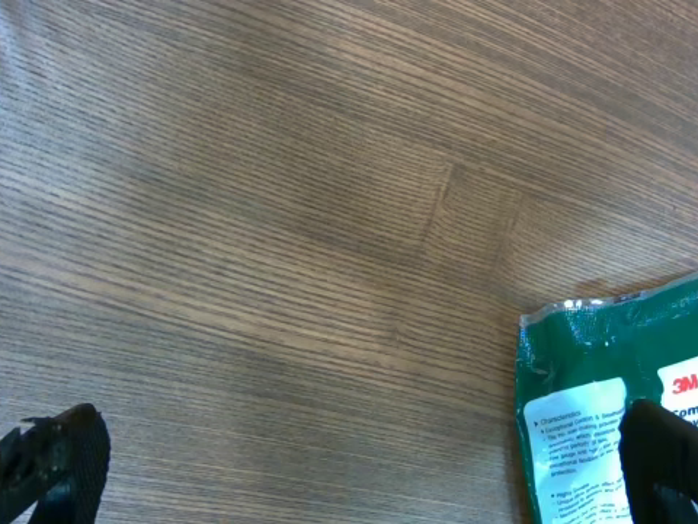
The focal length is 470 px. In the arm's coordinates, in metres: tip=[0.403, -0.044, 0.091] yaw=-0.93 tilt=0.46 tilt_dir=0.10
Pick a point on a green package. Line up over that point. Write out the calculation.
Green package: at (646, 344)
Spot straight below the gripper: (310, 329)
Offset right in the image ≈ 0.159 m
Offset up in the image ≈ -0.013 m
Image right, in the arm's axes = (cos(yaw), sin(yaw)) = (cos(-0.93), sin(-0.93)) = (0.598, -0.802)
Image up, in the arm's axes = (-sin(yaw), cos(yaw)) = (0.802, 0.598)
Move = offset right × image right + offset up × image up = 0.159 × (0.598, -0.802) + (-0.013) × (0.802, 0.598) = (0.085, -0.135) m
New position = tip + move = (0.403, -0.044) + (0.085, -0.135) = (0.488, -0.179) m
Length of the move = √(0.085² + (-0.135)²) = 0.160 m
Lined up before moving (within 0.02 m)? 0.160 ≥ 0.02, so no
